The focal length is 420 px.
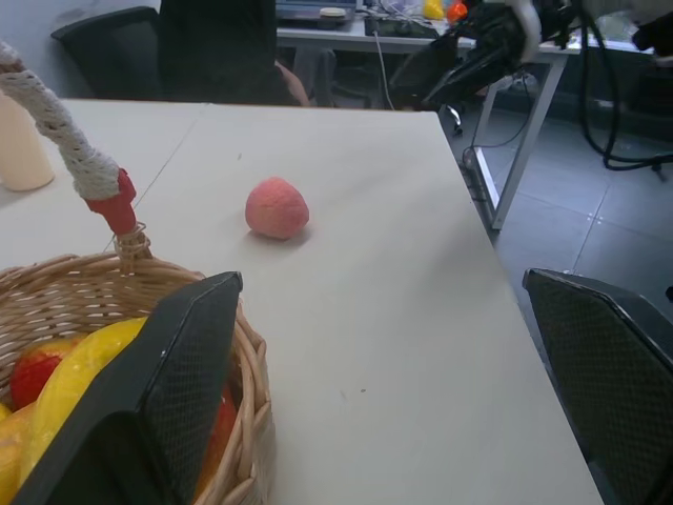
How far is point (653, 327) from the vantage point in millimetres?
66

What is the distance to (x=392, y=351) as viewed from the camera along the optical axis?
316mm

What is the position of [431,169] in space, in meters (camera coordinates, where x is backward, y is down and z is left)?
(-0.550, -0.112, -0.126)

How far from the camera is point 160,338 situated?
0.218 ft

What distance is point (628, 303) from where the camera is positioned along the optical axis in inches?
2.84

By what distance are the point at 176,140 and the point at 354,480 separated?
0.50m

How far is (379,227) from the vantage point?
43.6cm

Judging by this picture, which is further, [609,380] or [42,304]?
[42,304]

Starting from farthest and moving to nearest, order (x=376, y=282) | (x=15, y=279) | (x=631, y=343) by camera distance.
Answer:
(x=376, y=282) > (x=15, y=279) > (x=631, y=343)

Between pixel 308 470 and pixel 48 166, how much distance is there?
0.48m

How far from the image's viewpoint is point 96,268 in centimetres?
24.8

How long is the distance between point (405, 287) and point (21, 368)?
282 mm

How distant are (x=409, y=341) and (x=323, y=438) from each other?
104mm

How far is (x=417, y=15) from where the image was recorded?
107.1 cm

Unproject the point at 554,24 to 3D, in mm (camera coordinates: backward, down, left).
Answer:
(-312, -175, -166)

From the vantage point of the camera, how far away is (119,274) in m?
0.25

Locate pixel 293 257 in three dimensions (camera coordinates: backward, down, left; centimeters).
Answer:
(-39.2, 0.3, 4.0)

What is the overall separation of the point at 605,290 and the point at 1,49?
19.5 centimetres

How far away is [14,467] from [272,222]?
0.27 meters

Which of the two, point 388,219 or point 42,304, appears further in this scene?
point 388,219

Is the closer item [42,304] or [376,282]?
[42,304]

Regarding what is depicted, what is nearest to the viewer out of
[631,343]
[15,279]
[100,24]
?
[631,343]

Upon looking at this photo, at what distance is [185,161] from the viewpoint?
1.734 ft
